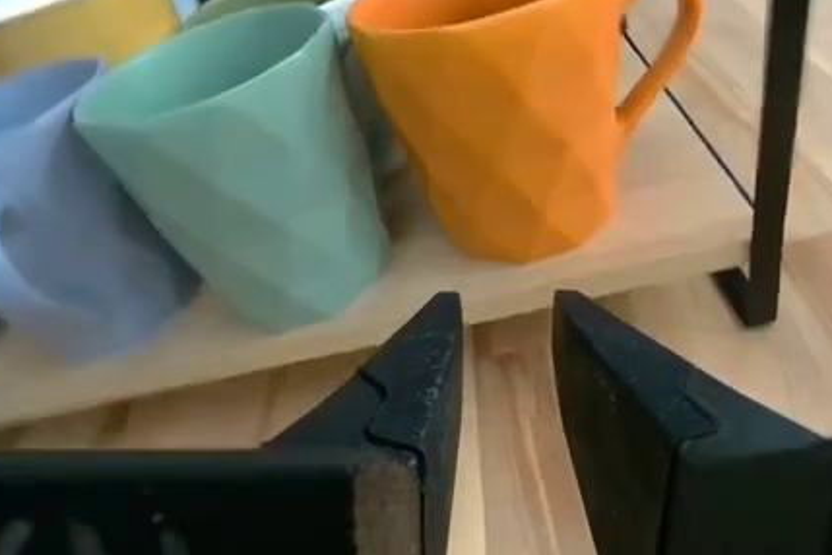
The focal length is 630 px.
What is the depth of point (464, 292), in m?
0.23
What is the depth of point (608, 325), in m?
0.09
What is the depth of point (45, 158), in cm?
20.5
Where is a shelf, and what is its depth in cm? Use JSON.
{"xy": [652, 218], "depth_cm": 23.7}
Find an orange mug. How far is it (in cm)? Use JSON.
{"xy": [512, 82], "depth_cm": 18.4}
